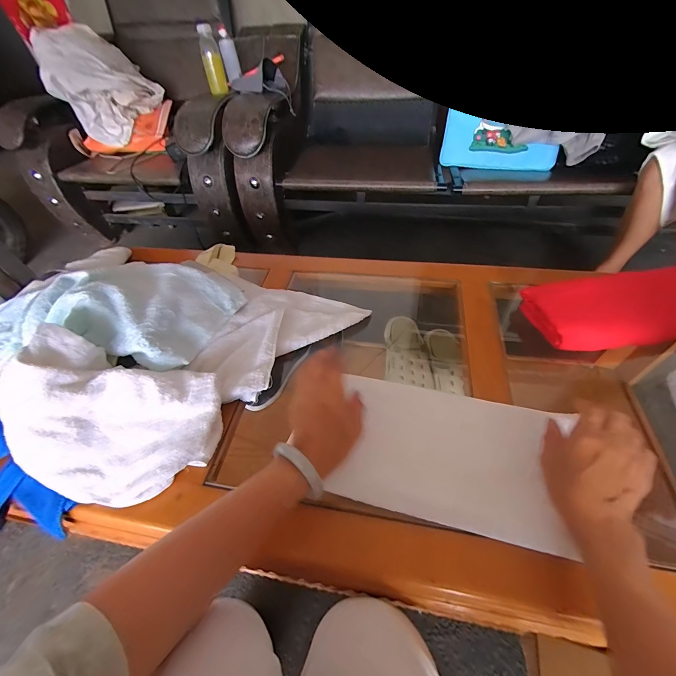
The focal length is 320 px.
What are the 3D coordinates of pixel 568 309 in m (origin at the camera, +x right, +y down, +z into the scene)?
(0.367, -0.045, 0.503)

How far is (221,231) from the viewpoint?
122.0cm

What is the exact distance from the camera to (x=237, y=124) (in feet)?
3.11

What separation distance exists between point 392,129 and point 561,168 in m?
0.64

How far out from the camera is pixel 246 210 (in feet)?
3.69

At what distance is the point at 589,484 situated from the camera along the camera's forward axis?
0.30 metres

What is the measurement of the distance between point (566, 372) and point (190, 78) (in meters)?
1.83

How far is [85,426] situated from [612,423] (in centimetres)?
59.9

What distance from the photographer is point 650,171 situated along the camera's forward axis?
0.79 metres

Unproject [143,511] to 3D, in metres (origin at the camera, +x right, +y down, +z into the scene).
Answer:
(-0.246, 0.220, 0.399)

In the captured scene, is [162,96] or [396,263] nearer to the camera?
[396,263]

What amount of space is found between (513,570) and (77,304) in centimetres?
61.8

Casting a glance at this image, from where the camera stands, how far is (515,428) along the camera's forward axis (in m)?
0.39

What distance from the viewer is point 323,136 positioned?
51.22 inches

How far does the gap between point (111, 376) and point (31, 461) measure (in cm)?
12.3

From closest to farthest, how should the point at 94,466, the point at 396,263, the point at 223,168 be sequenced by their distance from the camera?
the point at 94,466 → the point at 396,263 → the point at 223,168

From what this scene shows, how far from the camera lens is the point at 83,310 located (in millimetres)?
431

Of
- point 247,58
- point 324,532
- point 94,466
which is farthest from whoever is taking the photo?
point 247,58

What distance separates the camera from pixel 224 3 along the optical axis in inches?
49.73

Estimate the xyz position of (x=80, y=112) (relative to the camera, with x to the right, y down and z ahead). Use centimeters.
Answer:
(-98.0, -85.6, 119.9)

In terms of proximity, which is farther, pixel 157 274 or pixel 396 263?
pixel 396 263

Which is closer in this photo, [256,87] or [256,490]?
[256,490]

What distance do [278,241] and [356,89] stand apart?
2.243 feet
